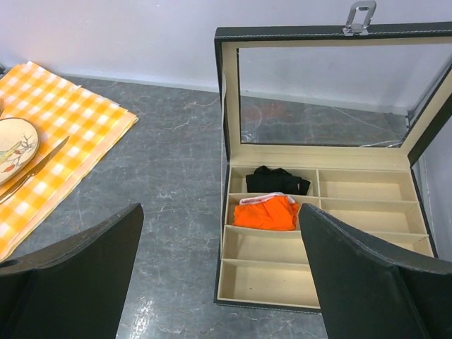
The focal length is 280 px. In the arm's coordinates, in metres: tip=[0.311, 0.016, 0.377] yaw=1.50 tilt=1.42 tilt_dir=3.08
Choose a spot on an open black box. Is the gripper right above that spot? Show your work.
Open black box: at (224, 286)
Where the gripper would land: (243, 297)
Offset right in the picture ≈ -0.028 m
Offset up in the picture ≈ 0.015 m
Picture right, in the arm's axes = (cos(yaw), sin(yaw)) = (cos(1.50), sin(1.50)) = (0.071, 0.997)
Picture up, in the arm's axes = (-sin(yaw), cos(yaw)) = (-0.997, 0.071)
Move = offset right × picture right + offset up × picture up = -0.028 × (0.071, 0.997) + 0.015 × (-0.997, 0.071) = (-0.017, -0.027) m
New position = tip + move = (0.311, 0.016) + (-0.017, -0.027) = (0.294, -0.011) m
Distance to move = √((-0.017)² + (-0.027)²) = 0.032 m
Lined up (within 0.02 m)? 0.032 ≥ 0.02, so no
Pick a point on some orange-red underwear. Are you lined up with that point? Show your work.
Orange-red underwear: at (267, 212)
Where the gripper would land: (243, 297)
Offset right in the picture ≈ 0.048 m
Offset up in the picture ≈ 0.127 m
Picture right, in the arm's axes = (cos(yaw), sin(yaw)) = (cos(1.50), sin(1.50)) = (0.071, 0.997)
Picture up, in the arm's axes = (-sin(yaw), cos(yaw)) = (-0.997, 0.071)
Move = offset right × picture right + offset up × picture up = 0.048 × (0.071, 0.997) + 0.127 × (-0.997, 0.071) = (-0.123, 0.057) m
New position = tip + move = (0.311, 0.016) + (-0.123, 0.057) = (0.188, 0.073) m
Distance to move = √((-0.123)² + 0.057²) = 0.136 m
Lined up (within 0.02 m)? 0.136 ≥ 0.02, so no
